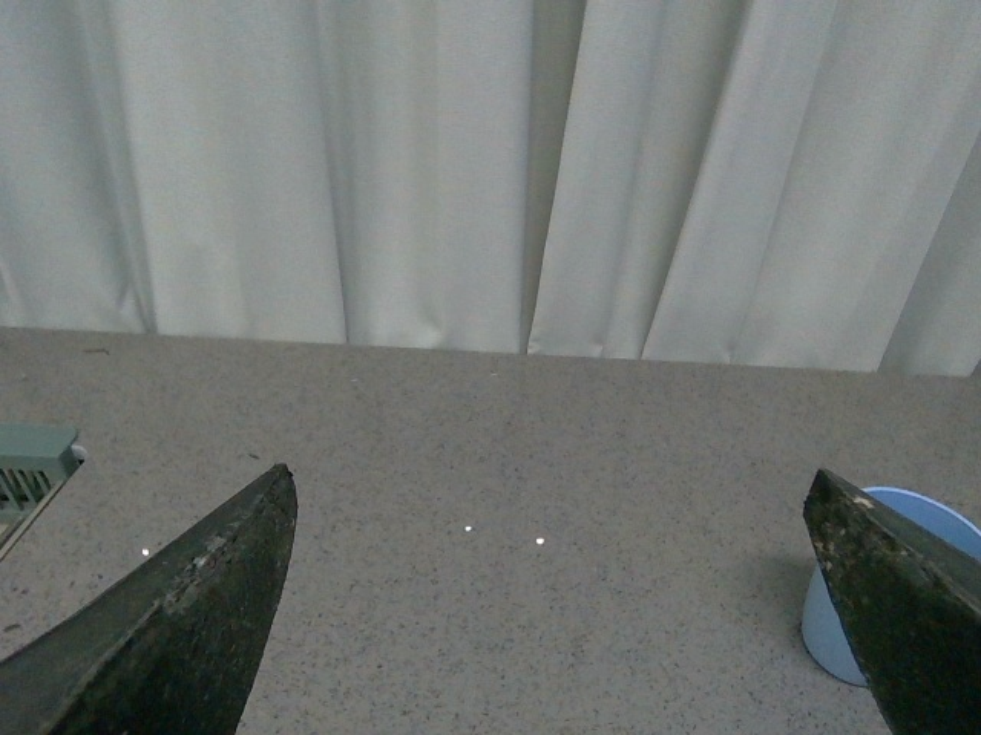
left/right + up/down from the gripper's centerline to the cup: 25.5 centimeters right and 17.9 centimeters down.
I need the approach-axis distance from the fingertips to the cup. Approximately 17.6 centimeters.
